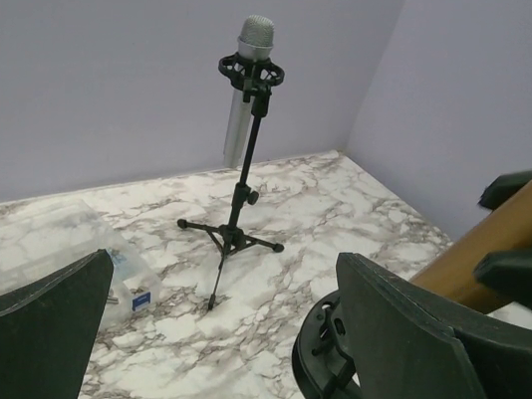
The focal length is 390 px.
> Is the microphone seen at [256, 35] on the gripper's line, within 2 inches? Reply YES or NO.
NO
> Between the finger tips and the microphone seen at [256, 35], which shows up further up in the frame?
The microphone seen at [256, 35] is further up in the frame.
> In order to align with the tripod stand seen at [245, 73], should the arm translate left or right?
Going by the photo, right.
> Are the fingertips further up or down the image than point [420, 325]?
In the image, the fingertips appear further up.
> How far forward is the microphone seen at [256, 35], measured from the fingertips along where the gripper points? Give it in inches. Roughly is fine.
17 inches.
